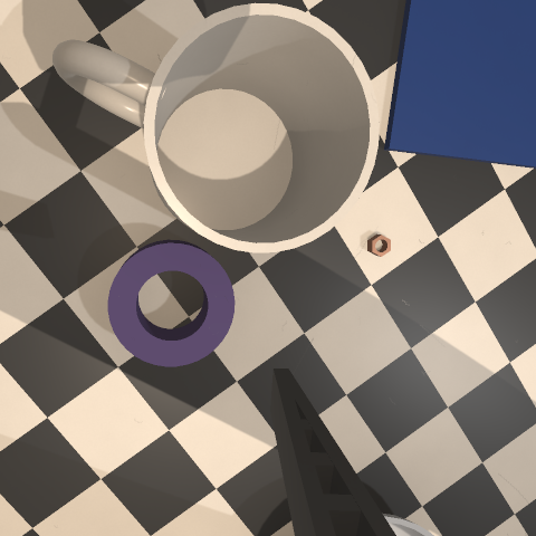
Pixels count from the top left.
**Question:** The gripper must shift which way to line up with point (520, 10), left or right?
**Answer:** right

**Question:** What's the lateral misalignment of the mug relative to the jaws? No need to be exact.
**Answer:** right: 4 cm

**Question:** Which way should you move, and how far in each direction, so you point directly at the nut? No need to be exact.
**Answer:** right: 11 cm / up: 1 cm

